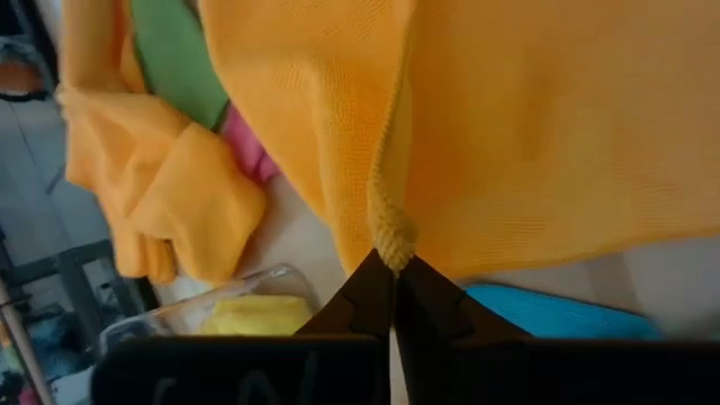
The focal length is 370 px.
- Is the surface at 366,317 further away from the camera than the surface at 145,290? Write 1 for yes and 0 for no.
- 0
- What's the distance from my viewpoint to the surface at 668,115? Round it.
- 13 cm
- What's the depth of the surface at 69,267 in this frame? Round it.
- 207 cm
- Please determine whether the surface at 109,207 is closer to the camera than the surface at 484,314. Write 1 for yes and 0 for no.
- 0
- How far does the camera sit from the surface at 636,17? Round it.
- 13 cm
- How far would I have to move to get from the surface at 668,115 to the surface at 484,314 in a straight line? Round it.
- 12 cm
